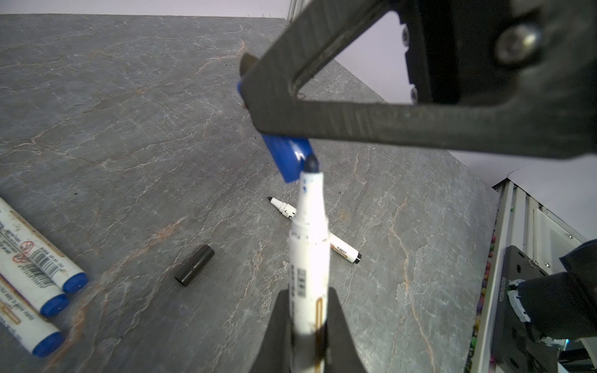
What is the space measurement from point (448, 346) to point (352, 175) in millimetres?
217

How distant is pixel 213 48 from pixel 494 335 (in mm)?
600

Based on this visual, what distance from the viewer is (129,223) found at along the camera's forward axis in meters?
0.197

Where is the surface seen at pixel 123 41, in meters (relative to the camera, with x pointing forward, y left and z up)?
(0.338, 0.289, 0.213)

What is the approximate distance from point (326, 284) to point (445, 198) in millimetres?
391

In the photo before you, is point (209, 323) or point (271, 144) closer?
point (271, 144)

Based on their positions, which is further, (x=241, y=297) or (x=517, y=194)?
(x=517, y=194)

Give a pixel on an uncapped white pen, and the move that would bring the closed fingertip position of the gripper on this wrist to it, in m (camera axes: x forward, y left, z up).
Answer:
(308, 246), offset (-0.035, -0.003, 0.034)

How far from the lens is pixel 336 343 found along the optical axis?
0.057 metres

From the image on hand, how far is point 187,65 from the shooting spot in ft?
1.166

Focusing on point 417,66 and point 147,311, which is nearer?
point 417,66

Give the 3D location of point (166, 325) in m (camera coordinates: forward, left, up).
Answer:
(0.165, 0.107, -0.105)

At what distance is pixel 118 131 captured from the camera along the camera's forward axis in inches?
9.71

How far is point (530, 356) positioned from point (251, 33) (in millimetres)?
695

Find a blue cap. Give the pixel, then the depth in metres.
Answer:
(288, 158), 0.069 metres

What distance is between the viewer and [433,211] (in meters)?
0.340

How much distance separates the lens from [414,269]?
0.877ft

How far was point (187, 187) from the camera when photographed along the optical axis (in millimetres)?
234

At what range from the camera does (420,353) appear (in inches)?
8.36
